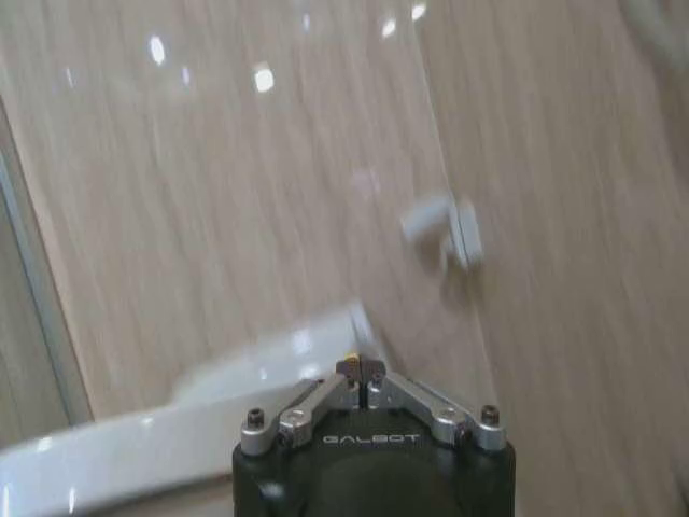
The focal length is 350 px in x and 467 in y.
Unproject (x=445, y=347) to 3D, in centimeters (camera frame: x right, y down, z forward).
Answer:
(22.4, 14.6, 82.7)

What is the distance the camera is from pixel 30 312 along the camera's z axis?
33.44 inches

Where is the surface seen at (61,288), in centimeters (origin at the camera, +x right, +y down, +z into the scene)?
(-72.5, 4.4, 86.5)

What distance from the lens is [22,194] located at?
862mm

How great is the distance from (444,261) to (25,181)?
1067 millimetres

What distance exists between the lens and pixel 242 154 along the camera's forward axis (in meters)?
0.868

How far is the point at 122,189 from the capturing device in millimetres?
872

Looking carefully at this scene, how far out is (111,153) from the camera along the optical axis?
0.876 m

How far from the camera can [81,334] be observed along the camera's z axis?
2.825 ft

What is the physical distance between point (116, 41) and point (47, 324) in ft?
1.843

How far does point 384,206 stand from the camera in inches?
33.82

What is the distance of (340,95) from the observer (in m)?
0.865

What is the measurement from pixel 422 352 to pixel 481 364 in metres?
0.139

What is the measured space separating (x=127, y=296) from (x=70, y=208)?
22.6 centimetres

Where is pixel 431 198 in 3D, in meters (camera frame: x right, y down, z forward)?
(0.191, -0.118, 0.828)

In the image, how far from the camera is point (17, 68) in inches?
34.69

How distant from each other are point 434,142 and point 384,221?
186 mm

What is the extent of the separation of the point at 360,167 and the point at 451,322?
1.170 feet
